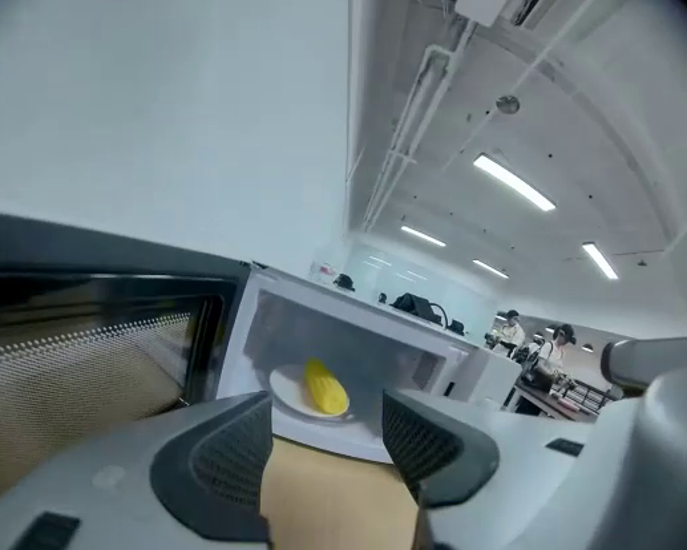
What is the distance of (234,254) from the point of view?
59.6 cm

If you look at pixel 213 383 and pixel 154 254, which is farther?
pixel 213 383

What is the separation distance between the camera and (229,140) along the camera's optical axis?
375 millimetres

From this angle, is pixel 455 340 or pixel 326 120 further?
pixel 326 120

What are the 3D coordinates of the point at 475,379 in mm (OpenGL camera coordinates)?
(182, -138, -228)

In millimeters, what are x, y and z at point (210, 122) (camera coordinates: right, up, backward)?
(-255, 311, -302)

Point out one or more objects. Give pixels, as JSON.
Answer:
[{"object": "white plate", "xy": [296, 392]}, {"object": "corn", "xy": [326, 387]}]

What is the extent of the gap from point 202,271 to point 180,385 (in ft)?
0.460

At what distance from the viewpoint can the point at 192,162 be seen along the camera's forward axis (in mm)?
306

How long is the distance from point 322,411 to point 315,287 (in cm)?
19.3

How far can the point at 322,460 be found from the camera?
224mm

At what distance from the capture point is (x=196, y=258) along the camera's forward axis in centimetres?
13.3

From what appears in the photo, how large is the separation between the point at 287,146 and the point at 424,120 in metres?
1.631

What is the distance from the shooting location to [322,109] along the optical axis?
772 millimetres

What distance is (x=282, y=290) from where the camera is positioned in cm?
24.0

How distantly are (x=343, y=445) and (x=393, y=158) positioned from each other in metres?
2.691

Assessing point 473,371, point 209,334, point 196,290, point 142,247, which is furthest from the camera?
point 473,371

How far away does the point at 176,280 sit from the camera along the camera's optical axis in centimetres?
12.0
